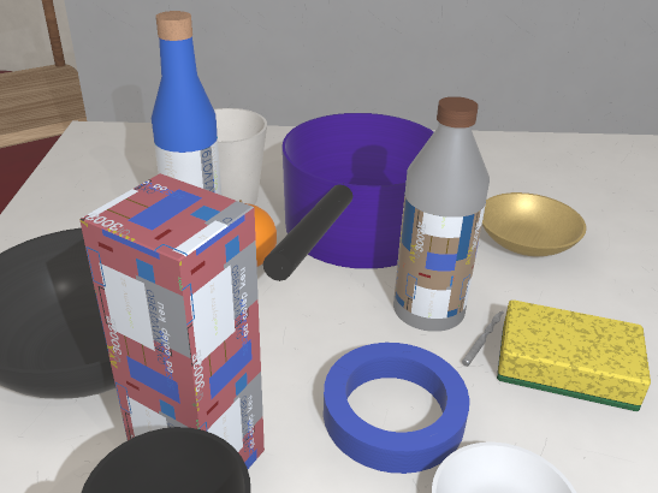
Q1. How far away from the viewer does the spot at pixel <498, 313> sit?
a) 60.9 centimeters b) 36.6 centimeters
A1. a

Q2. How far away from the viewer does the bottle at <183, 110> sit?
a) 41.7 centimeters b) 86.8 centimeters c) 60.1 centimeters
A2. c

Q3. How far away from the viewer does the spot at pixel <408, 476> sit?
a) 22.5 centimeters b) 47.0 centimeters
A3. b

